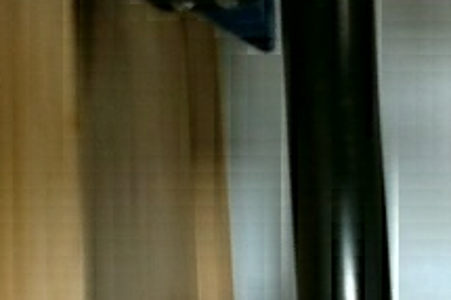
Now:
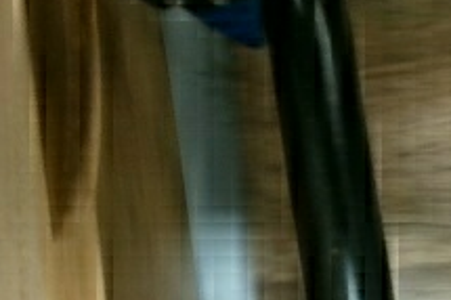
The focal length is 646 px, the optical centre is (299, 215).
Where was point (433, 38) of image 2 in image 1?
out of view
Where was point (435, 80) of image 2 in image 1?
out of view
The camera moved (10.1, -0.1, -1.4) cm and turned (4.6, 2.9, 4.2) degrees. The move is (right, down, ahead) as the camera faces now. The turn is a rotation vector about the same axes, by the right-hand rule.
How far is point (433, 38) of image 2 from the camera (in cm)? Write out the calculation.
Match in image 1: out of view, so can't triangulate
Depth ≈ 22.9 cm
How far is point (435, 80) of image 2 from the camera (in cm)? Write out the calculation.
Match in image 1: out of view, so can't triangulate
Depth ≈ 22.7 cm
